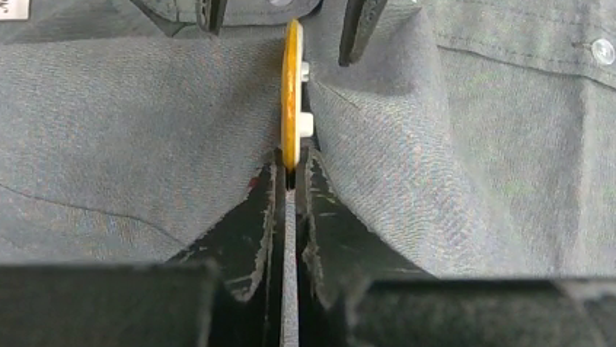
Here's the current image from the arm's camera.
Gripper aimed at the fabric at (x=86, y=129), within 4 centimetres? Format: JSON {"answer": false}
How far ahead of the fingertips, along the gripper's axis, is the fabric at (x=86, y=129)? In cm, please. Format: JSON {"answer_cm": 1.9}
